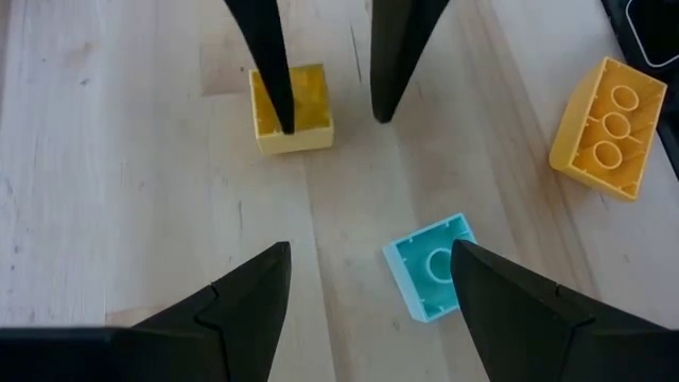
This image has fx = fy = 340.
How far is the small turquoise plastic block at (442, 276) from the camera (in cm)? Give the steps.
True size ≈ 3.1 cm
Endpoints: (421, 229), (456, 308)
Apparent size = √((456 - 421)² + (308 - 229)²) = 86 px
Depth = focal length × true size / apparent size = 340 × 3.1 / 86 = 12.3 cm
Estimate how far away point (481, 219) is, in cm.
16.0
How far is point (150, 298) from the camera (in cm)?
13.8
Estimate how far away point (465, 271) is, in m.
0.095
